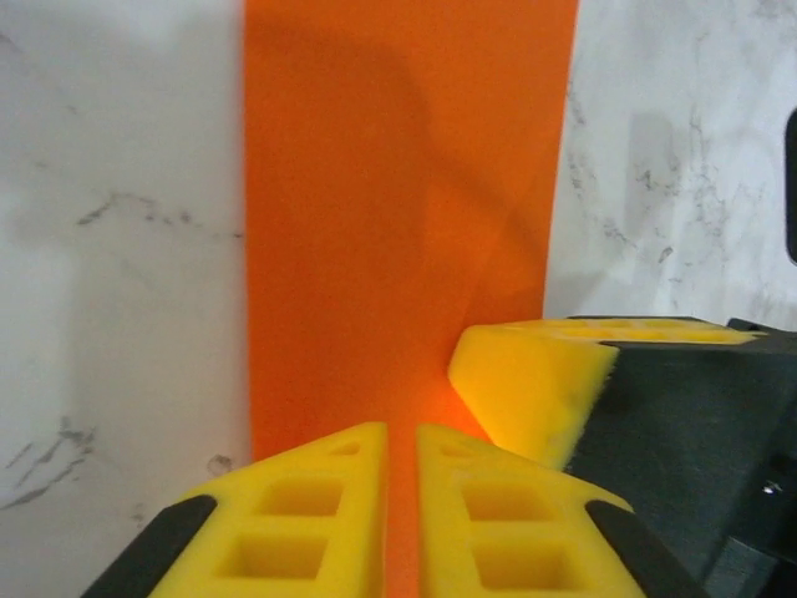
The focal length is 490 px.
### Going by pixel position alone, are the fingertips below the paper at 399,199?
yes

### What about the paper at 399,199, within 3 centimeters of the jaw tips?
no

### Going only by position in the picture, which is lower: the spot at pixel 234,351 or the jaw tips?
the jaw tips

